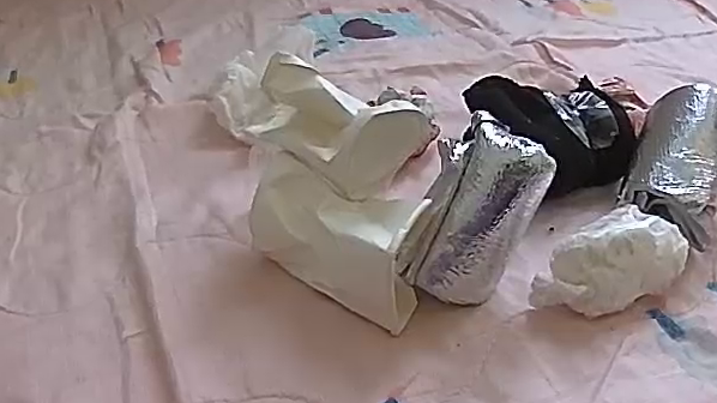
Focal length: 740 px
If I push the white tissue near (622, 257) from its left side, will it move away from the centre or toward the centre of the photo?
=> away from the centre
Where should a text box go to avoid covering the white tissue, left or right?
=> left
